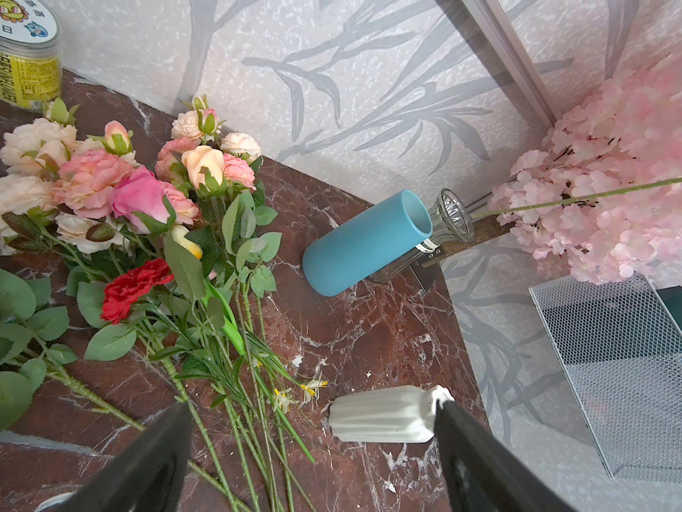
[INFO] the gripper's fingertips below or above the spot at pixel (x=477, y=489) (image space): above
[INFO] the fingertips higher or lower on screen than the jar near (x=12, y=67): lower
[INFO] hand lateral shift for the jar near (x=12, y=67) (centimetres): left: 31.9
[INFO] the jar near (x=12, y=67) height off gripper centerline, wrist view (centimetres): up: 11.7
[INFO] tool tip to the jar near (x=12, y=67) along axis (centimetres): 29.1
